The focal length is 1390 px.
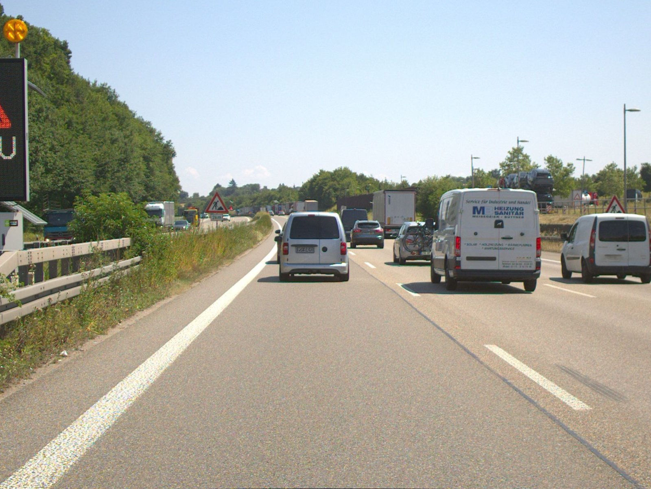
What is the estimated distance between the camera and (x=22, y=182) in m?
20.2

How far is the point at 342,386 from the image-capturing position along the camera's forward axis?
13.3 meters

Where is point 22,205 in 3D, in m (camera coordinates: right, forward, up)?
(-4.32, 19.92, 0.55)

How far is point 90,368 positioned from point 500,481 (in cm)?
725

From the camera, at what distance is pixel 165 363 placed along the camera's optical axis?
1535 centimetres

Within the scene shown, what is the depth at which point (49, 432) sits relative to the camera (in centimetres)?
1047

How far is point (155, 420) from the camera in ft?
36.0

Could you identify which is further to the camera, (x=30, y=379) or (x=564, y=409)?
(x=30, y=379)

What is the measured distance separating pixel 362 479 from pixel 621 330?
13.0m

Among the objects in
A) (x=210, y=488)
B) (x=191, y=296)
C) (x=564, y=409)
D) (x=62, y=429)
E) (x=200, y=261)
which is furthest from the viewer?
(x=200, y=261)

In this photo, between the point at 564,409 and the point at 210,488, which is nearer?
the point at 210,488

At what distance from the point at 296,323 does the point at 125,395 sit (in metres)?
8.95

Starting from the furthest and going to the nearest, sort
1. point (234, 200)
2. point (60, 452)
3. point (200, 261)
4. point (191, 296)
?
point (234, 200)
point (200, 261)
point (191, 296)
point (60, 452)

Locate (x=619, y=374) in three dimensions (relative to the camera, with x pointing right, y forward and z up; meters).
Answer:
(3.08, 14.62, -1.35)

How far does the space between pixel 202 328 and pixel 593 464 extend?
11692mm

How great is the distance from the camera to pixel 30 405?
38.9 ft

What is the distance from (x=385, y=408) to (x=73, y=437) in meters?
2.91

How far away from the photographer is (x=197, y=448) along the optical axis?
9637 millimetres

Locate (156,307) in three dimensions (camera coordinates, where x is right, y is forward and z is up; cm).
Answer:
(-293, 2412, -108)

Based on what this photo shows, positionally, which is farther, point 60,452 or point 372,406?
point 372,406

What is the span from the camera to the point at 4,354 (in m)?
13.9

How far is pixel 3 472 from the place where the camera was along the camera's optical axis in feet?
28.4

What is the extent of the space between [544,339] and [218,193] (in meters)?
48.0
